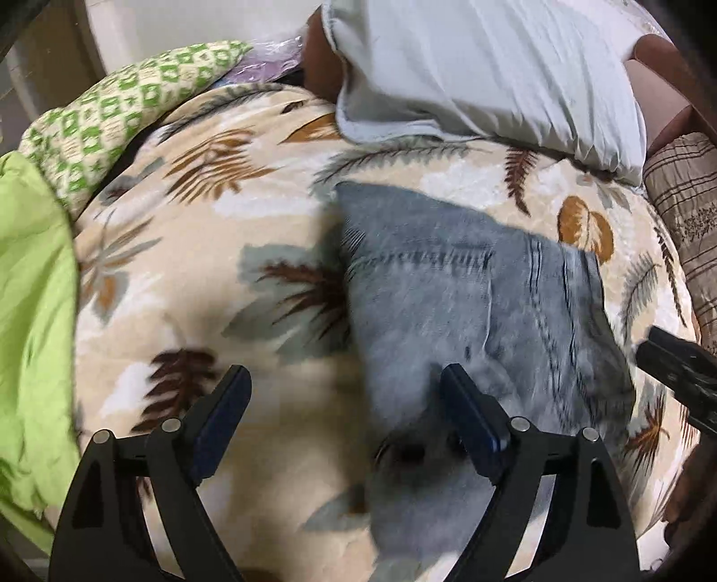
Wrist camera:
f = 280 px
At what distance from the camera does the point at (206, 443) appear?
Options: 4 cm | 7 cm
7 cm
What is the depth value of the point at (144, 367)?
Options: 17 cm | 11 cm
17 cm
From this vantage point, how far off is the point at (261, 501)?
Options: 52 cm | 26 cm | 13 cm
13 cm
